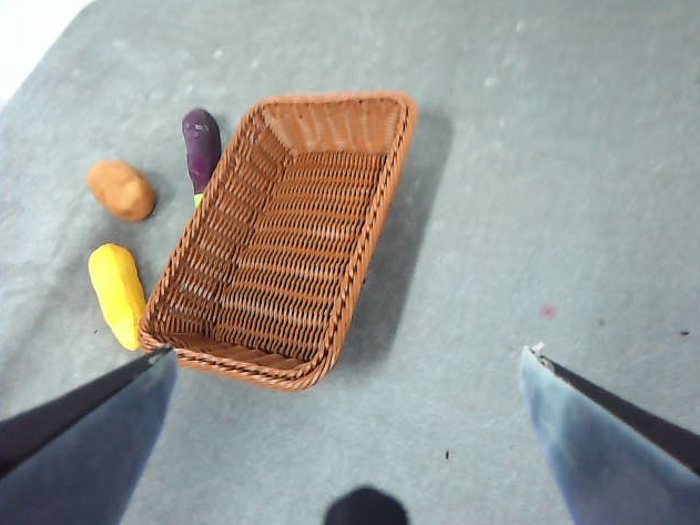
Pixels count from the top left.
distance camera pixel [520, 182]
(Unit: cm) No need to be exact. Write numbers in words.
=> Forty-five centimetres.
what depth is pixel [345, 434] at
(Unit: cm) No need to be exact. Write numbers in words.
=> Thirty-nine centimetres.
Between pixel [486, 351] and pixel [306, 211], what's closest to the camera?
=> Pixel [486, 351].
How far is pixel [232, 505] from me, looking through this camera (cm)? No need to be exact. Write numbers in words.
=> Forty centimetres.
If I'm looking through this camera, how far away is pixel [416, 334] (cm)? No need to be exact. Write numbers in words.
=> Forty-one centimetres.
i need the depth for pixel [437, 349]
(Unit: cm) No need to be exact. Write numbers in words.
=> Forty centimetres.
